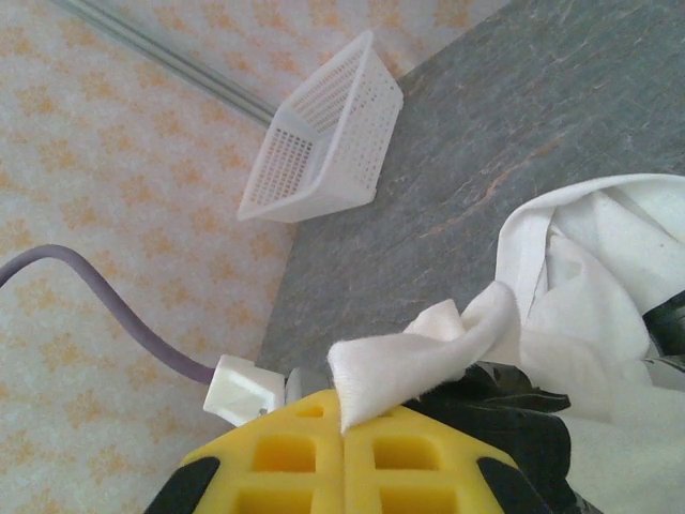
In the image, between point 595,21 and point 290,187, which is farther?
point 290,187

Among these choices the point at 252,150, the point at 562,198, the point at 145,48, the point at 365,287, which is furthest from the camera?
the point at 252,150

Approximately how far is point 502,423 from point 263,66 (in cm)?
78.4

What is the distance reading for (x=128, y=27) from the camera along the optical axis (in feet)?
2.38

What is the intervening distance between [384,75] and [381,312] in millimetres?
340

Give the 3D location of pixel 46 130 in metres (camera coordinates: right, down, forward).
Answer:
(-0.479, -0.197, 0.660)

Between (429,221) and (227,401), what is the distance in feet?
1.18

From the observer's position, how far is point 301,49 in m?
0.70

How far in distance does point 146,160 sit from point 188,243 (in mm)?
165

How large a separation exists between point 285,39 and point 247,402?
665 mm

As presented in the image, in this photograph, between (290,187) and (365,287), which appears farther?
(290,187)

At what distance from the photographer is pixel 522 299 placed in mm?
328

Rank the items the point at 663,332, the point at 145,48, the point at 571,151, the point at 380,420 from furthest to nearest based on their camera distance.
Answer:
1. the point at 145,48
2. the point at 571,151
3. the point at 663,332
4. the point at 380,420

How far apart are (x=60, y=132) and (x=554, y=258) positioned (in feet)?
2.44

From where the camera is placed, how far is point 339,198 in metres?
0.59

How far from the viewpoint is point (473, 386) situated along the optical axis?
0.351 ft

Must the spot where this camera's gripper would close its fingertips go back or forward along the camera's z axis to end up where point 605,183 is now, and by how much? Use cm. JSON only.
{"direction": "forward", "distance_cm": 20.4}

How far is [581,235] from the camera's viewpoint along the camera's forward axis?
12.38 inches

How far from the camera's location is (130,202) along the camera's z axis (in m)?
0.72

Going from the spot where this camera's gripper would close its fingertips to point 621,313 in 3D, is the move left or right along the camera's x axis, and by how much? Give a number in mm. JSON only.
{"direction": "right", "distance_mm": 170}

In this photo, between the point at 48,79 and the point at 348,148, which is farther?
the point at 48,79

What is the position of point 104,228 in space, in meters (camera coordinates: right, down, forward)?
(-0.403, -0.041, 0.690)

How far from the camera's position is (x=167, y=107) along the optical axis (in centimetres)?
77.1

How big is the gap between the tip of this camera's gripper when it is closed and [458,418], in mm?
25

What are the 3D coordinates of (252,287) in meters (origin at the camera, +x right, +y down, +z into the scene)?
(-0.186, 0.067, 0.823)

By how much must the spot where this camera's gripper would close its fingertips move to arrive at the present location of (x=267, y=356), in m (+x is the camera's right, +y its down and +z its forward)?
(-0.133, 0.135, 0.602)

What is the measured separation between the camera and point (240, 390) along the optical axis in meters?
0.17
